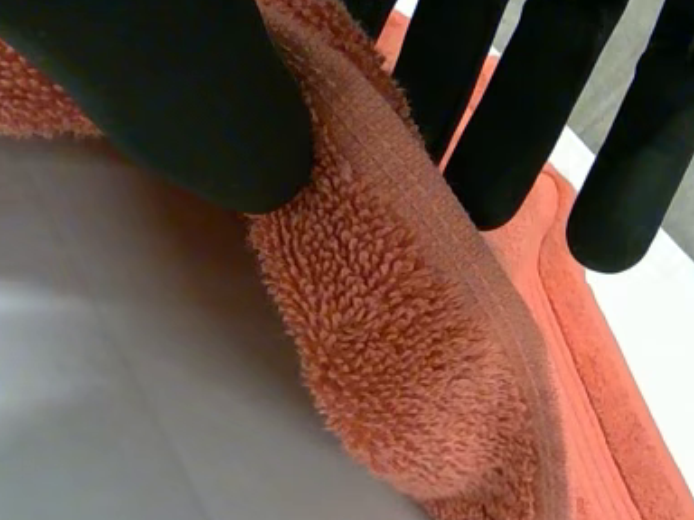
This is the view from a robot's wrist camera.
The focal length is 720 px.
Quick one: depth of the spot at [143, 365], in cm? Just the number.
15.8
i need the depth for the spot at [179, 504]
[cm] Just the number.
14.1
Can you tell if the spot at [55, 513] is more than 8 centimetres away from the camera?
yes
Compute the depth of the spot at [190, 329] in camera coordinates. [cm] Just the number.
17.1
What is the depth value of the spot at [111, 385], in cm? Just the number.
15.0
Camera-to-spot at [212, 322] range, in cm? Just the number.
17.7
